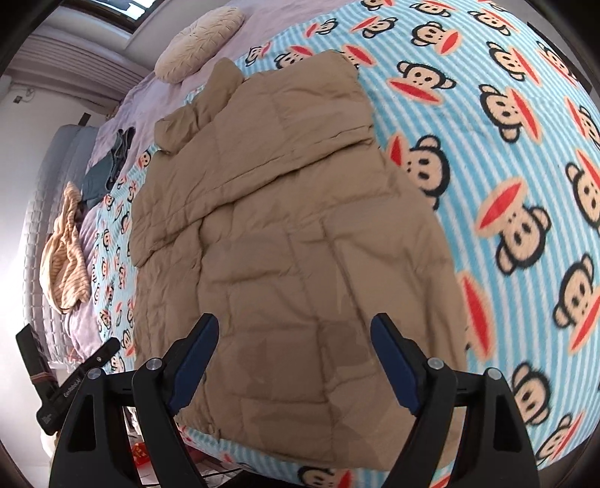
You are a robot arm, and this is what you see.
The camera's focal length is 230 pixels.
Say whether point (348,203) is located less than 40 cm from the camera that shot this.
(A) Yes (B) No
(A) Yes
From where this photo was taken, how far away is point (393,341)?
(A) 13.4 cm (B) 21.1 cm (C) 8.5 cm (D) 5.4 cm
(C) 8.5 cm
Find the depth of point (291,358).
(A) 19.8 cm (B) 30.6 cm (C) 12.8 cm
(A) 19.8 cm
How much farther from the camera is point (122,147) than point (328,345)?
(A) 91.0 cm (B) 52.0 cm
(B) 52.0 cm
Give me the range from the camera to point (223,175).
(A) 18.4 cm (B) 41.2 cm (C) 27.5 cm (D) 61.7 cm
(C) 27.5 cm
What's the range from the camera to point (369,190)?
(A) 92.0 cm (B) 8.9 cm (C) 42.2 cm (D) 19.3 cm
(D) 19.3 cm
